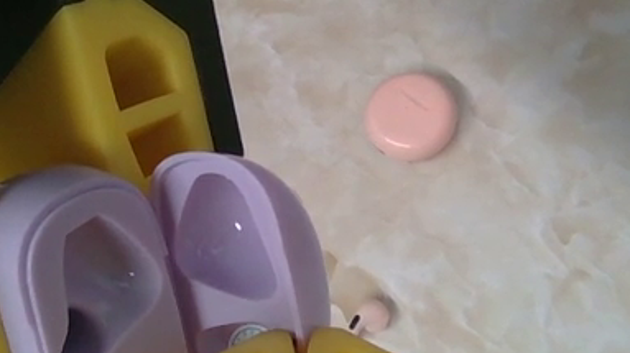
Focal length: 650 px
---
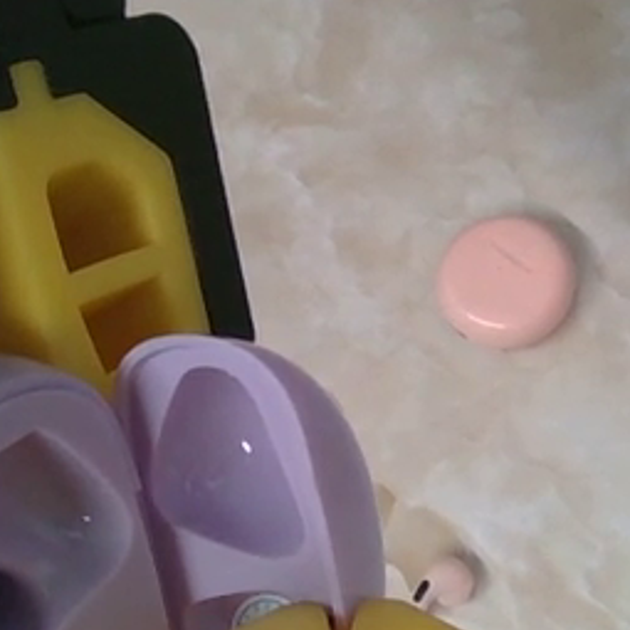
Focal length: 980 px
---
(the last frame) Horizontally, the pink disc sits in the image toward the right.
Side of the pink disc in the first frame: right.
